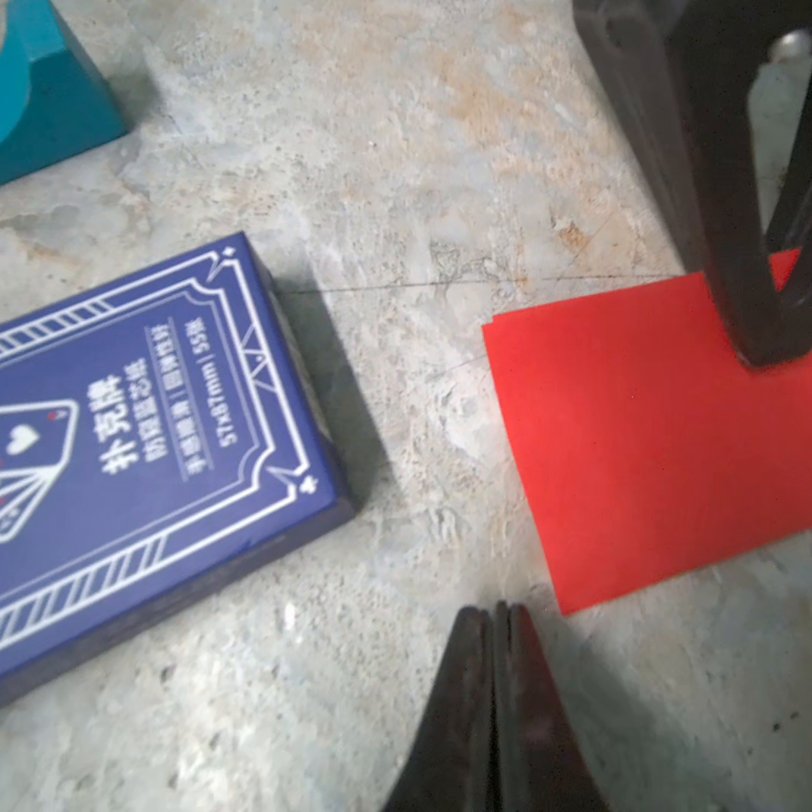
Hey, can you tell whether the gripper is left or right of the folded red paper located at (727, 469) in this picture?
Left.
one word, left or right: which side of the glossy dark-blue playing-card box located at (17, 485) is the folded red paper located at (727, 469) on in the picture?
Right.
